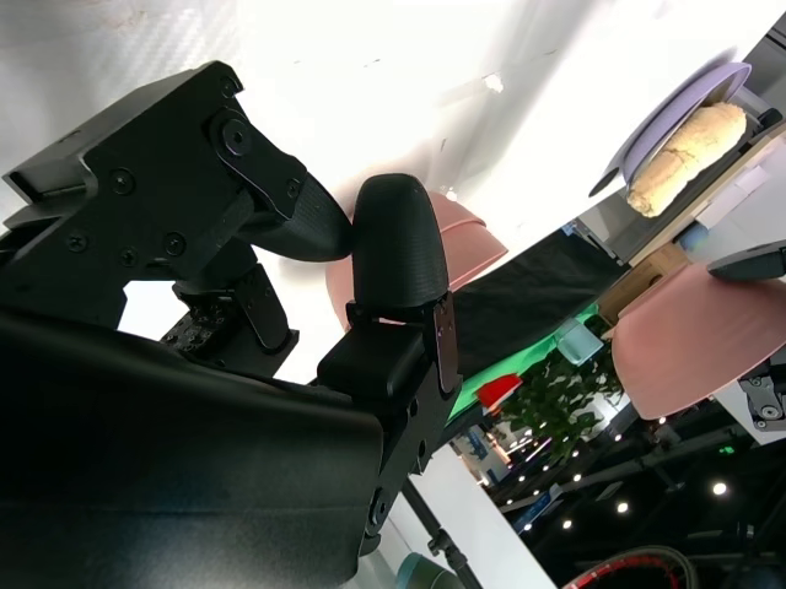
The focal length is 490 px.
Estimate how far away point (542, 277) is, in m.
1.07
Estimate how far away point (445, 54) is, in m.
0.26
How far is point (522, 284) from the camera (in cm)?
105.6
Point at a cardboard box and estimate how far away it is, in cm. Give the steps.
Pixel: (667, 258)
Edges: (601, 314), (679, 248)
Apparent size = √((679 - 601)² + (314 - 248)²) = 102 px
True size ≈ 40.0 cm
Distance = focal length · true size / apparent size = 490 · 40.0 / 102 = 192.2 cm
